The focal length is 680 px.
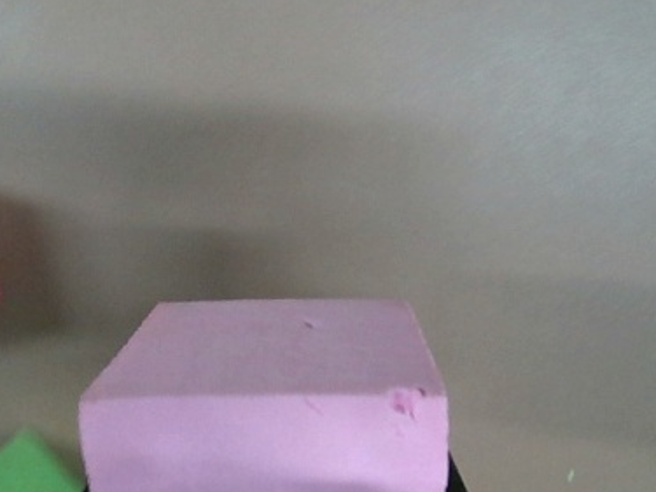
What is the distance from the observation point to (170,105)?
0.294 meters

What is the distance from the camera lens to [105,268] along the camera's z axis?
31.1cm

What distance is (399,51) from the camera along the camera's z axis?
28.2 cm

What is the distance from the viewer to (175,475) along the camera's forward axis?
0.390ft

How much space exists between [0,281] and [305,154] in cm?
15.6

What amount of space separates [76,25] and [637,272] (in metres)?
0.266

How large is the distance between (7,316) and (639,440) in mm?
296

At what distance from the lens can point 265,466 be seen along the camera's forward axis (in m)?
0.118

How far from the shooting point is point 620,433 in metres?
0.306

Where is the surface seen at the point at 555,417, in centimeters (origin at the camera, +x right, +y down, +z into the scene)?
(10.2, 7.7, 30.7)

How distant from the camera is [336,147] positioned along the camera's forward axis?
0.292m

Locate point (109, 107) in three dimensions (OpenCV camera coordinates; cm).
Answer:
(-9.7, -6.1, 29.6)

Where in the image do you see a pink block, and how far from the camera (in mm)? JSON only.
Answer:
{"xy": [261, 391], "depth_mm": 119}

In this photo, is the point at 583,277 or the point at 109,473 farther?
the point at 583,277

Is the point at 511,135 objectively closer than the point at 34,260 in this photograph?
Yes

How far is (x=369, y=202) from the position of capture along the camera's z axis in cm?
29.5

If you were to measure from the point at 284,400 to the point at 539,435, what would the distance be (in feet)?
0.743

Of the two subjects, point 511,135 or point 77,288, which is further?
point 77,288
